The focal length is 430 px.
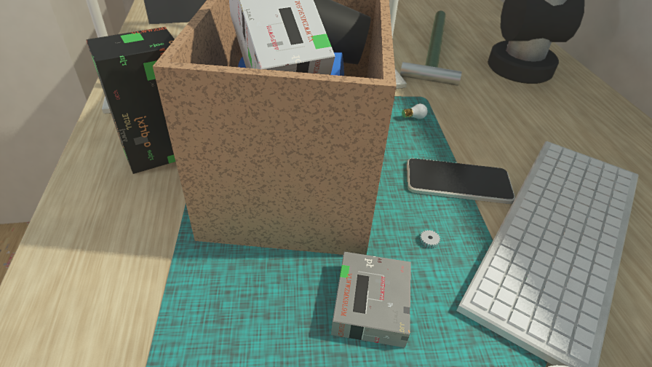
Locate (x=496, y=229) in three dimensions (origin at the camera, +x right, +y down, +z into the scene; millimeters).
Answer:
(214, 57, 537)

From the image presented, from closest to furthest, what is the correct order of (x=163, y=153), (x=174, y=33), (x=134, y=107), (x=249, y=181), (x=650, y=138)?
(x=249, y=181)
(x=134, y=107)
(x=163, y=153)
(x=650, y=138)
(x=174, y=33)

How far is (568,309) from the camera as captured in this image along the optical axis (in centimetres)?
43.5

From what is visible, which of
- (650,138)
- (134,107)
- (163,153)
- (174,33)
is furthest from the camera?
(174,33)

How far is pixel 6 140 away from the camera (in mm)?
1380

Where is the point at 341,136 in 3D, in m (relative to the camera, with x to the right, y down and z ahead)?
(0.014, -0.042, 0.383)

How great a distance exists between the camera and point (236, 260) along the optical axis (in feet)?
1.577

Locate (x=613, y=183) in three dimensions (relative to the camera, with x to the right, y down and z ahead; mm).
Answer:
(398, -1, 591)

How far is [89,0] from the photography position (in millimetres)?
634

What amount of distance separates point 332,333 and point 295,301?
0.054 m

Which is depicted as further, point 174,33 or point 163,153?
point 174,33

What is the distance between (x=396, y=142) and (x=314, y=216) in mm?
258

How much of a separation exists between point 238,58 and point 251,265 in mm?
284

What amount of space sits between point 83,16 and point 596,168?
1463mm

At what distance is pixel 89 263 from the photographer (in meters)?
0.470

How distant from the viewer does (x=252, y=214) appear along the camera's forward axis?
1.511 feet

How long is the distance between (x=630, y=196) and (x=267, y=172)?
49.1cm

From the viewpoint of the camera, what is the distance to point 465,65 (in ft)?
2.852

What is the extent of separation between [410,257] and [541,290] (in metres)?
0.140

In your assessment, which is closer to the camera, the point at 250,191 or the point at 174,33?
the point at 250,191

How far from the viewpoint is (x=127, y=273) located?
46.2cm

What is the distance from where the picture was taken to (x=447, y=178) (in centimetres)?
59.1

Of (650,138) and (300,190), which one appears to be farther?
(650,138)
